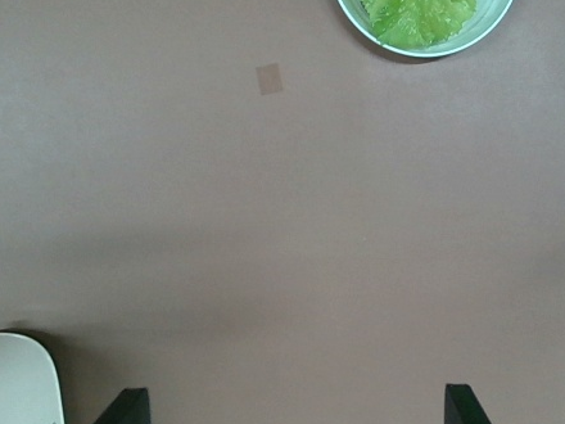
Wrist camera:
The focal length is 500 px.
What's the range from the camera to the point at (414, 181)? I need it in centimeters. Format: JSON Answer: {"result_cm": 53.4}
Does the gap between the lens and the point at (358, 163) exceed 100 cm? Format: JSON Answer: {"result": false}
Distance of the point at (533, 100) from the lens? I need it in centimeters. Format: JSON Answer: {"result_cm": 51.6}
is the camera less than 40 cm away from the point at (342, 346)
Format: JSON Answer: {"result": false}
